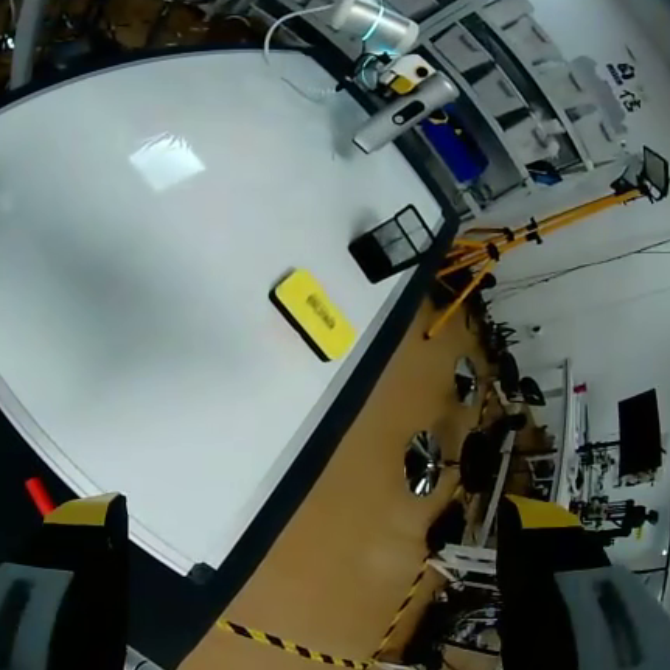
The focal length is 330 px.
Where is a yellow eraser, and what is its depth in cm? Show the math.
Location: (299, 297)
Edge pixels: (285, 279), (344, 353)
Size in the image = sqrt((344 - 285)**2 + (353 - 279)**2) = 95 px
True size ~ 11.0 cm
Depth = focal length * true size / size in the image = 330 * 11.0 / 95 = 38.2 cm
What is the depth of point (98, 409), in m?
0.234
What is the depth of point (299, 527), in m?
1.193
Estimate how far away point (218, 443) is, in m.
0.296
